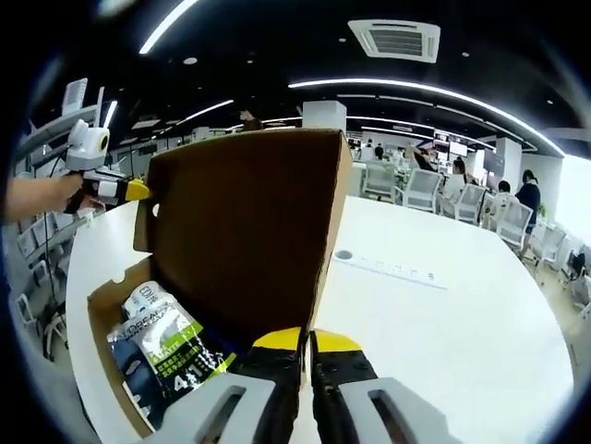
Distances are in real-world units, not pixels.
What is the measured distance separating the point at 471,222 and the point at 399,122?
15.847 feet

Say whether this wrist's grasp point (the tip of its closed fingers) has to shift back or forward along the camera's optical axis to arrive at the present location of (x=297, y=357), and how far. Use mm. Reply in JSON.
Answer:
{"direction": "back", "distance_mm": 50}

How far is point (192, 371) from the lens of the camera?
12.6 centimetres

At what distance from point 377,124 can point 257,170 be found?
6996 mm

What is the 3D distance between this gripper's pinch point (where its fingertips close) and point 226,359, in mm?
102

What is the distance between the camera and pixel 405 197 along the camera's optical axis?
2125 mm

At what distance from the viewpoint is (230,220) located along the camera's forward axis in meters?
0.16

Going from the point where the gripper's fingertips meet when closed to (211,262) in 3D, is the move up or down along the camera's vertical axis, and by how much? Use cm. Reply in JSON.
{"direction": "up", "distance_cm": 3.3}

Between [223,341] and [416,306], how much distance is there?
304 millimetres

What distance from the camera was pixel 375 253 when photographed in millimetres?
455

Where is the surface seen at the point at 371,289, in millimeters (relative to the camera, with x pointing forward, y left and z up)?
(338, -122, -95)

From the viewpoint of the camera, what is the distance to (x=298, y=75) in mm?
3006

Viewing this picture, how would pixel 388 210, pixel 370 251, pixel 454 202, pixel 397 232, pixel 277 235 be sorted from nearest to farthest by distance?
pixel 277 235 < pixel 370 251 < pixel 397 232 < pixel 388 210 < pixel 454 202

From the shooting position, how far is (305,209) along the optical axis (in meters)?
0.13

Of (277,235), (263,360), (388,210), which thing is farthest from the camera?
(388,210)

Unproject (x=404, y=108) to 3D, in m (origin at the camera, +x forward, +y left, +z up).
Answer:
(4.340, -2.943, 3.881)

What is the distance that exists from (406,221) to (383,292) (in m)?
0.45

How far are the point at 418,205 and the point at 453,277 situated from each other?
2146 millimetres

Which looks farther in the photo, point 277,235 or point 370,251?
point 370,251

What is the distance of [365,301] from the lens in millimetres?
312

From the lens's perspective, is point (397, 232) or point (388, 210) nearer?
point (397, 232)

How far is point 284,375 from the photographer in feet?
0.21

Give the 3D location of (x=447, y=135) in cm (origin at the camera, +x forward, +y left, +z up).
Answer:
(221.7, -230.2, 167.2)

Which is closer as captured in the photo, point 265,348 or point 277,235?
point 265,348

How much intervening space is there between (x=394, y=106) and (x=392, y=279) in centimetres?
621.0

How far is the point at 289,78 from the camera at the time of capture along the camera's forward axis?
10.291ft

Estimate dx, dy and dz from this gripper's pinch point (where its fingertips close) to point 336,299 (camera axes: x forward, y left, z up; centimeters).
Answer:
(19.1, -4.2, -4.8)
